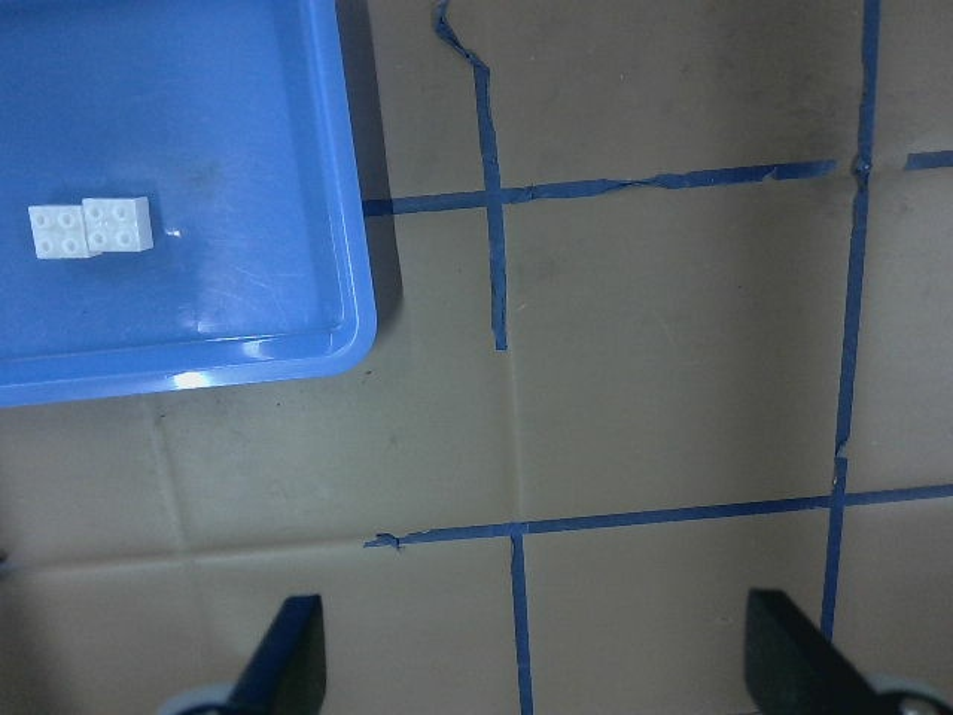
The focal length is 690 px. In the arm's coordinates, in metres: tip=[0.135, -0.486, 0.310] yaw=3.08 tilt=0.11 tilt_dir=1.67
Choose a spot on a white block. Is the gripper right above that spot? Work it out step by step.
White block: pixel (116, 222)
Spot straight below the gripper: (488, 339)
Offset right in the image ~ -0.226 m
Offset up in the image ~ 0.084 m
Image right, in the arm's axes = (cos(yaw), sin(yaw)) = (cos(3.08), sin(3.08)) = (-0.998, 0.062)
Image up, in the arm's axes = (-sin(yaw), cos(yaw)) = (-0.062, -0.998)
Move = offset right * image right + offset up * image up = -0.226 * (-0.998, 0.062) + 0.084 * (-0.062, -0.998) = (0.220, -0.098) m
Target = tip + move = (0.135, -0.486) + (0.220, -0.098) = (0.355, -0.584) m
Distance to move = sqrt(0.220**2 + (-0.098)**2) = 0.241 m
Lined up (within 0.02 m)? 0.241 >= 0.02, so no
